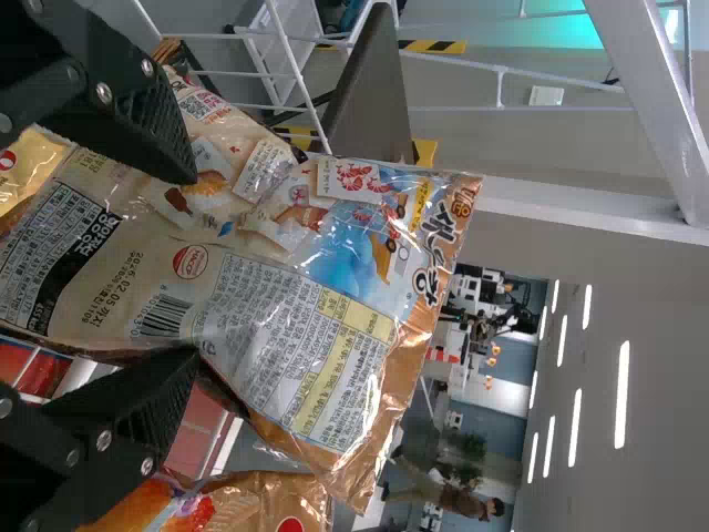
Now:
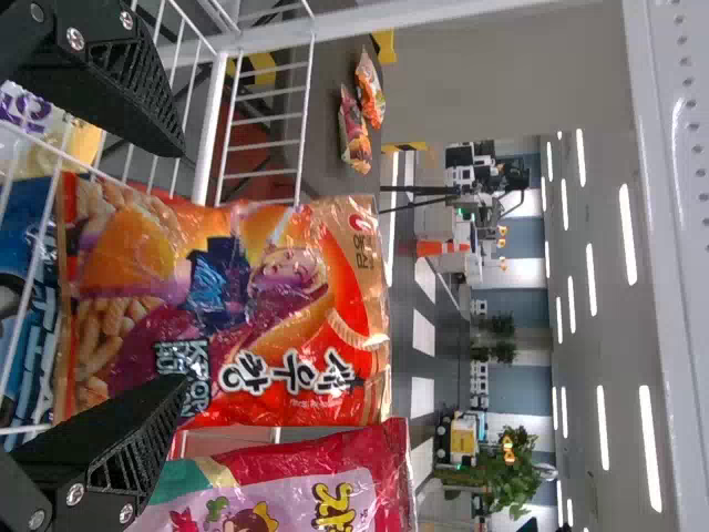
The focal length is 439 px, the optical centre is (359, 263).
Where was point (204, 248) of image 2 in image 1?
out of view
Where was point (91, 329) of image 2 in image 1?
out of view
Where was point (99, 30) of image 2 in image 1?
on the gripper
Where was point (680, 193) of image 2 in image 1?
out of view
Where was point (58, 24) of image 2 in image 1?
on the gripper
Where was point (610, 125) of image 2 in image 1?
[632, 292]
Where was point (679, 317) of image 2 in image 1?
out of view
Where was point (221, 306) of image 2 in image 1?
out of view
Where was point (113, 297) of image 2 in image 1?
out of view
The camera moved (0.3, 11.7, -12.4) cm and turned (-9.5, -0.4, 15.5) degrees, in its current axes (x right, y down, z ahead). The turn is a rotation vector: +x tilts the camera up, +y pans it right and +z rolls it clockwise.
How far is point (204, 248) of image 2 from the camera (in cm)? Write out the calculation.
Same point in image 1: out of view, so can't triangulate
Estimated depth ≈ 28.0 cm
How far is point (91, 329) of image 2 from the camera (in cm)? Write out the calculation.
Same point in image 1: out of view, so can't triangulate
Estimated depth ≈ 25.2 cm
